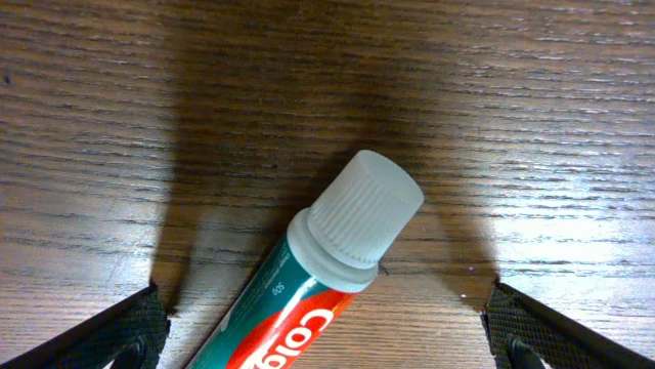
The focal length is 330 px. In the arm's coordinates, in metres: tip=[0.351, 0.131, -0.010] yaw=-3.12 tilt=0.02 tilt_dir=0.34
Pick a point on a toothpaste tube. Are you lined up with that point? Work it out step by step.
Toothpaste tube: at (319, 268)
Where the gripper would land: (325, 299)
Offset right in the picture ≈ 0.000 m
Offset up in the picture ≈ 0.028 m
Picture right, in the arm's axes = (cos(yaw), sin(yaw)) = (cos(-3.12), sin(-3.12)) = (-1.000, -0.022)
Picture up, in the arm's axes = (-sin(yaw), cos(yaw)) = (0.022, -1.000)
Move = offset right * picture right + offset up * picture up = 0.000 * (-1.000, -0.022) + 0.028 * (0.022, -1.000) = (0.001, -0.028) m
Target = tip + move = (0.351, 0.131) + (0.001, -0.028) = (0.352, 0.103) m
Length of the move = sqrt(0.001^2 + (-0.028)^2) = 0.028 m
Lined up (within 0.02 m)? 0.028 >= 0.02, so no
